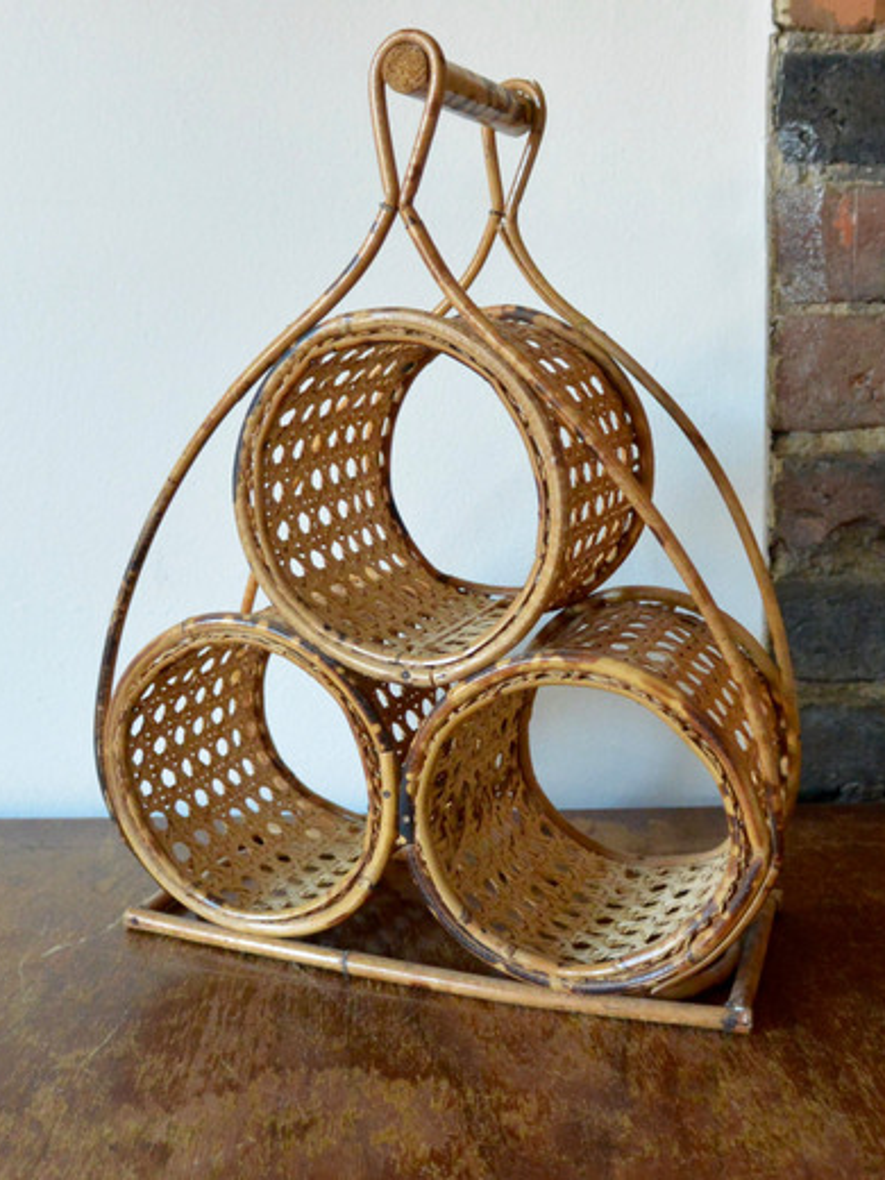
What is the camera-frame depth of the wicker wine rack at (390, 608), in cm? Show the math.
Opposite edges: (421, 30), (427, 990)
True size parallel to the image plane ≈ 42.3 cm
Size in the image = √((427 − 421)² + (990 − 30)²) = 960 px
Focal length ≈ 1330 px
Distance from the camera = focal length × true size ÷ size in the image = 1330 × 42.3 ÷ 960 = 58.6 cm
